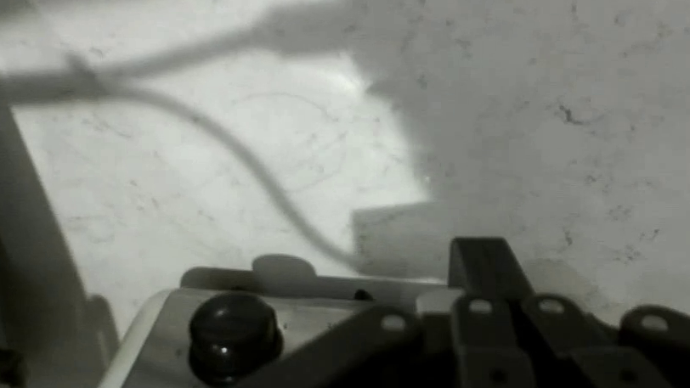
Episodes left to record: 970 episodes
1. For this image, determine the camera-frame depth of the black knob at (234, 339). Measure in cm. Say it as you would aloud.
Nineteen centimetres.
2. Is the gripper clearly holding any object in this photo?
No object can clearly be seen held in the gripper.
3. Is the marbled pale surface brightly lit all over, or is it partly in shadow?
The pale surface is partly in shadow and partly brightly lit.
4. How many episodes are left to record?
970 episodes
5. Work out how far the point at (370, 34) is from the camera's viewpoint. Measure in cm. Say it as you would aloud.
Eighteen centimetres.
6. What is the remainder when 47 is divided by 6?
The remainder is 5.
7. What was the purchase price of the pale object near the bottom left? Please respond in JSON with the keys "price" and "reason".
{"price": null, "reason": "The purchase price cannot be determined from the photo."}
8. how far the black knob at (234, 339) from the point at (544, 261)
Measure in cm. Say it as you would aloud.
Eleven centimetres.
